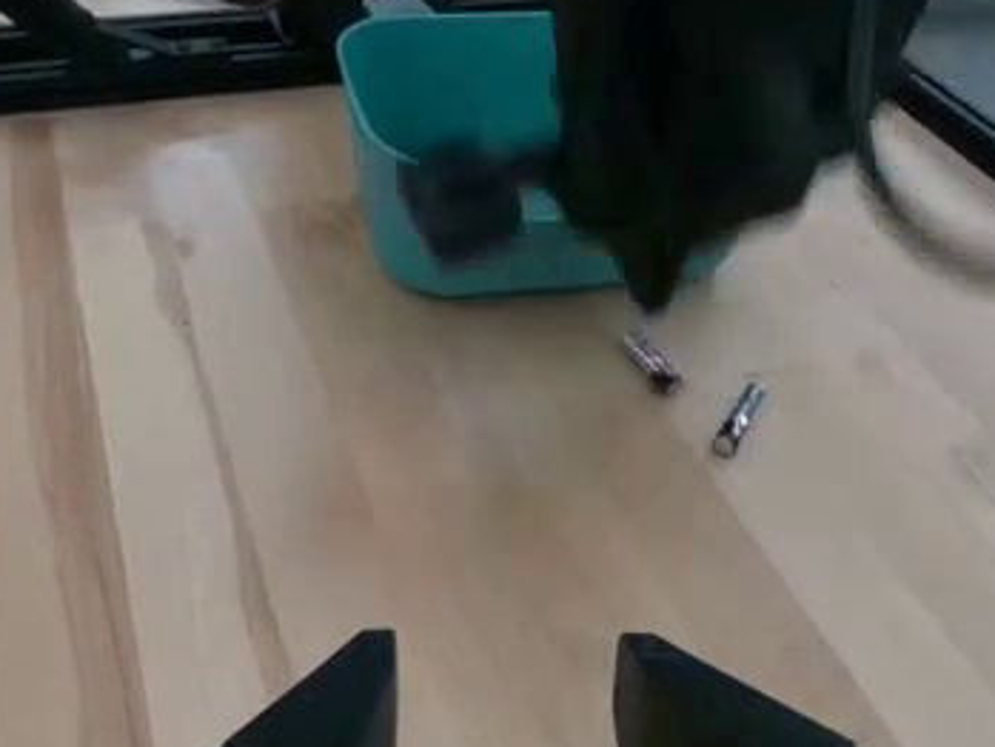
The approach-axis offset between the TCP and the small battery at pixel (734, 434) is 0.283 m.
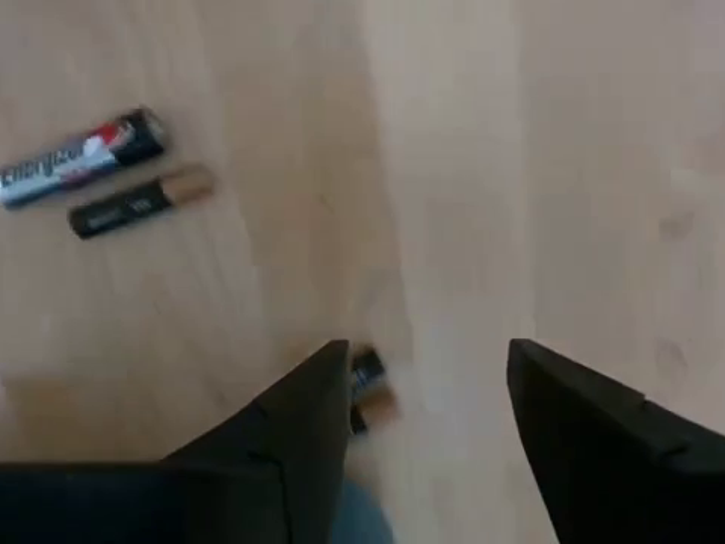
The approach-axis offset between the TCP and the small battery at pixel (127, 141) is 0.048 m.
